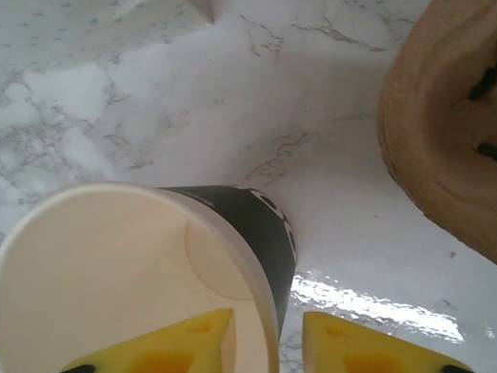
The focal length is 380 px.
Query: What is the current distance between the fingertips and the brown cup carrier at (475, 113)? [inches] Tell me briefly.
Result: It measures 4.0 inches.
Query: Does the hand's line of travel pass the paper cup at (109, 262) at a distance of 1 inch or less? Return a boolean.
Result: false
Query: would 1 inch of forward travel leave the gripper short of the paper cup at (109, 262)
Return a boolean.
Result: true
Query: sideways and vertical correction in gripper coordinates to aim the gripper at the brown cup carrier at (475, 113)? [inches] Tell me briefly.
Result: The gripper should go 2.9 inches right and 1.5 inches up.
